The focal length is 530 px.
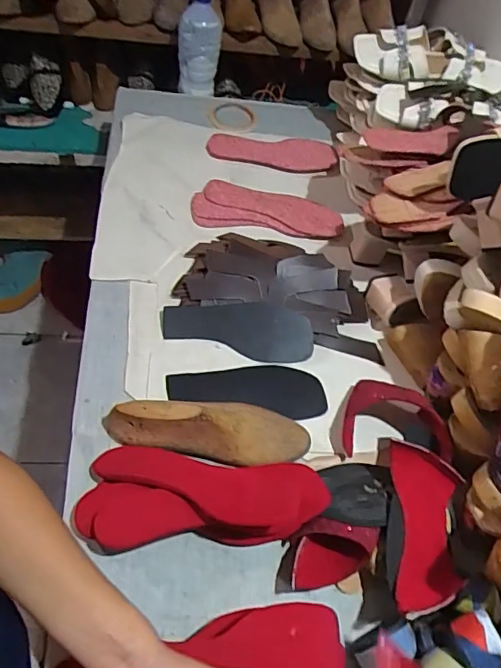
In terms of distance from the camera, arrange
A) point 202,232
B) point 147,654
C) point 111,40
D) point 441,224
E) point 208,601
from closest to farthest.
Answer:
point 147,654, point 208,601, point 441,224, point 202,232, point 111,40

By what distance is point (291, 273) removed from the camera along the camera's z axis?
2.507ft

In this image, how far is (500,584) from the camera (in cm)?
52.8

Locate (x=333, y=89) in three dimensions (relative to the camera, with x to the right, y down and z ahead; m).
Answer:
(0.173, -0.513, 1.102)

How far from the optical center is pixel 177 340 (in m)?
0.735

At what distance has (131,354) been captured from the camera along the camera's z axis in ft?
2.339

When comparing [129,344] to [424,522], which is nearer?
[424,522]

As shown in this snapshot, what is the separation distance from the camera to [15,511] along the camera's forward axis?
40.6cm

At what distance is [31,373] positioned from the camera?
1.537 meters

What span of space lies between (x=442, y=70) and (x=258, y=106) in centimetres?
41.2

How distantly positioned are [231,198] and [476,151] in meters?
0.413

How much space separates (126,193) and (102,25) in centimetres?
56.3

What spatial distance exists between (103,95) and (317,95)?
535 mm

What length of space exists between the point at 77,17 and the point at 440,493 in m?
1.146

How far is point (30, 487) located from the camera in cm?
42.0

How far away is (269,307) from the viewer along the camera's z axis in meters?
0.755

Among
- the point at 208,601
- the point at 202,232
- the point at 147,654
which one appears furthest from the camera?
the point at 202,232

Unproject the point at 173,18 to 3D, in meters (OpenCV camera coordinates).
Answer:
(-0.170, -0.693, 1.157)

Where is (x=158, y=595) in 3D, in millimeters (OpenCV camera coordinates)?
(-98, 277, 558)

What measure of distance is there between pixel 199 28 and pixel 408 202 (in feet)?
2.241

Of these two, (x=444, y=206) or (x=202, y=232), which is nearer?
(x=444, y=206)

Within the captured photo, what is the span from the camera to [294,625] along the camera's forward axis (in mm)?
517
